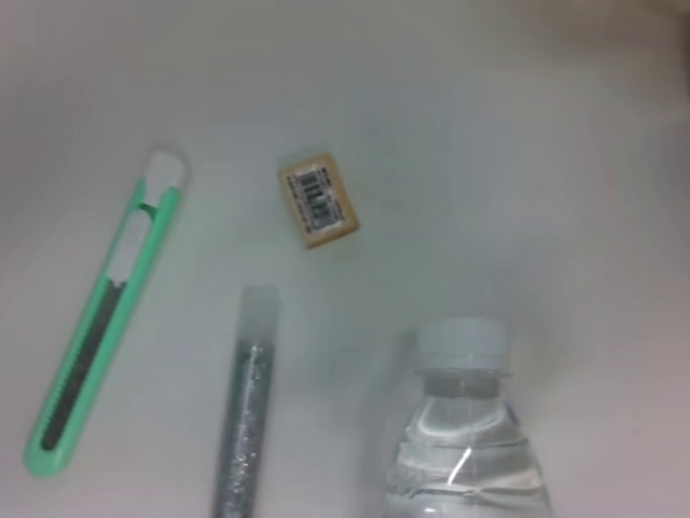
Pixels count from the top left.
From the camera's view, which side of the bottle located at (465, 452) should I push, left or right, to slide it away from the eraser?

left

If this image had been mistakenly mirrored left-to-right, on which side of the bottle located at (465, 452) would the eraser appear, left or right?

right

